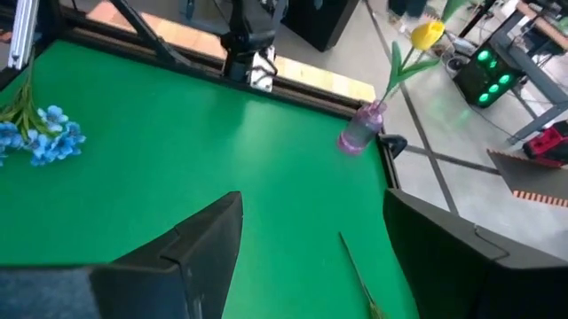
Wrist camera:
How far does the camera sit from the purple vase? Approximately 605 mm.
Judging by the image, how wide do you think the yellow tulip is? Approximately 30 mm.
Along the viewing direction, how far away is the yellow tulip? Approximately 391 mm.
